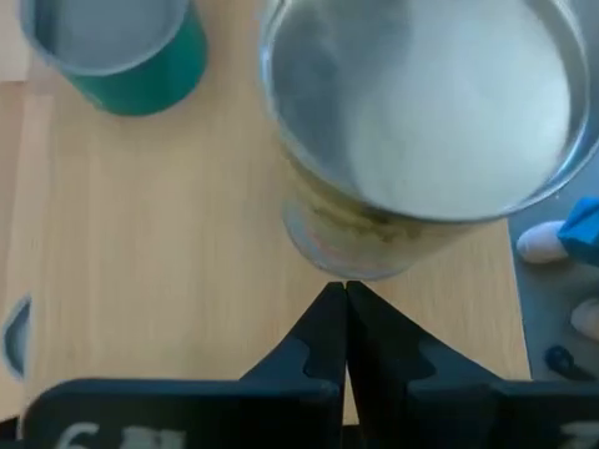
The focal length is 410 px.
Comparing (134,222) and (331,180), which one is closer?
(331,180)

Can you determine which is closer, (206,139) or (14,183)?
(206,139)

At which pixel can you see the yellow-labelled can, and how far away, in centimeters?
[431,125], 8.4 centimeters

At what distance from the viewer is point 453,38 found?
86 mm

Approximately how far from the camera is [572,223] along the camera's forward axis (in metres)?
0.92

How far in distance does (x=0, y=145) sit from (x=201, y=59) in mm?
259

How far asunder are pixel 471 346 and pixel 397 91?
11.8cm

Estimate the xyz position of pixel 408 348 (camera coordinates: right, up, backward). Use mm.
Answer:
(18, -21, -67)

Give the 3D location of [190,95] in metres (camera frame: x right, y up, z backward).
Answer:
(-0.050, 0.059, -0.186)

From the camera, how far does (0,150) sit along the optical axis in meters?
0.34

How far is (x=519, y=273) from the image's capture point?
3.374 ft

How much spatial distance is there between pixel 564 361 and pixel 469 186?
3.612 ft

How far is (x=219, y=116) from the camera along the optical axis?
184 millimetres

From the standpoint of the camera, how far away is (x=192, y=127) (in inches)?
7.19

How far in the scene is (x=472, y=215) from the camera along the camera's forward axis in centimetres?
8.1

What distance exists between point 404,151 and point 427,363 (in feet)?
0.14

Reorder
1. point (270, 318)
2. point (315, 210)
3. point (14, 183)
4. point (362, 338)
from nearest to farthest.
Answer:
point (362, 338)
point (315, 210)
point (270, 318)
point (14, 183)

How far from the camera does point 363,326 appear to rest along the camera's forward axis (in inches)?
3.12
